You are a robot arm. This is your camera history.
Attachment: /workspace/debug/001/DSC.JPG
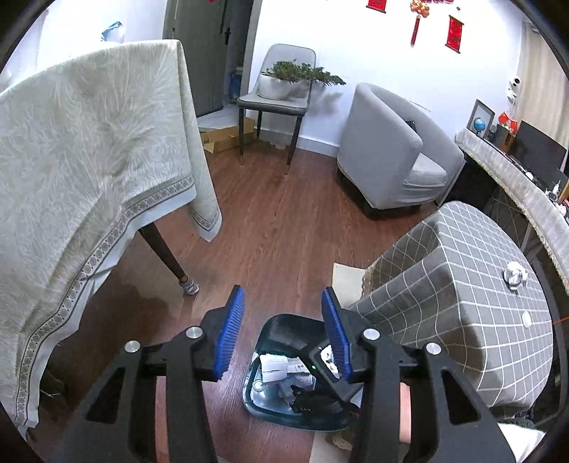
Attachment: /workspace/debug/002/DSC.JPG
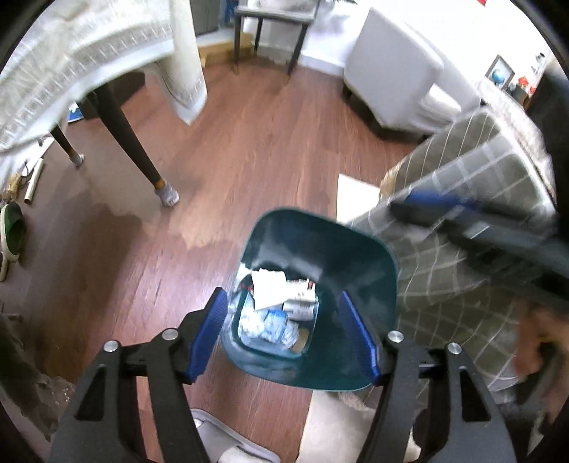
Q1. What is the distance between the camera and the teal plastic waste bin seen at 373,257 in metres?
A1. Approx. 0.331 meters

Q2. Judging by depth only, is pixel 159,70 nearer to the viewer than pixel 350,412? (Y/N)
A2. Y

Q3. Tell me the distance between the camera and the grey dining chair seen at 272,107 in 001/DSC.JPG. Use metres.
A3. Approx. 1.055 meters

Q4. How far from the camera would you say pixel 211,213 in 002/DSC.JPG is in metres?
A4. Approx. 0.583 meters

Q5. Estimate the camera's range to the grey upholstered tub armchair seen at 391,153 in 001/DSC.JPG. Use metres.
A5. Approx. 0.867 meters

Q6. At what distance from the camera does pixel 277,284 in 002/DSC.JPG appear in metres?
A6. Approx. 0.479 meters

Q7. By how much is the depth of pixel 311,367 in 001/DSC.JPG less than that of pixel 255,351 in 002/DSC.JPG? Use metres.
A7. 0.220 meters

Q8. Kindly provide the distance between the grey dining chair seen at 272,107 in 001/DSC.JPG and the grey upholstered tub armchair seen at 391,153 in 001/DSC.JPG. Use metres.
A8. Approx. 0.673 meters

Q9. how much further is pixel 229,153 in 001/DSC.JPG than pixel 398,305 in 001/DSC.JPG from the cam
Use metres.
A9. Approx. 1.119 meters

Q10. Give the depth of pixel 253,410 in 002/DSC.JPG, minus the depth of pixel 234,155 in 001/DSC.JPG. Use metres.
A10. -1.045 meters

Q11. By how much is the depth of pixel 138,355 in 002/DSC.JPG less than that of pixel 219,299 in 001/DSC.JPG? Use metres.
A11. 0.641 meters

